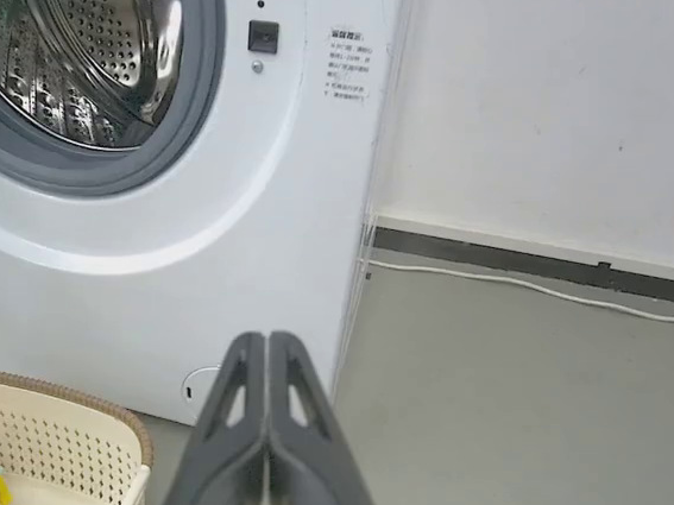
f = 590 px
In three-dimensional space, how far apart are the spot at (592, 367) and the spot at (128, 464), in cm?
69 cm
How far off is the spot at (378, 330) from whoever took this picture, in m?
0.93 m
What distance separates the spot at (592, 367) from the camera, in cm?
92 cm
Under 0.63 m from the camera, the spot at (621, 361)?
No
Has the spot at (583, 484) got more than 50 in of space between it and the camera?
No
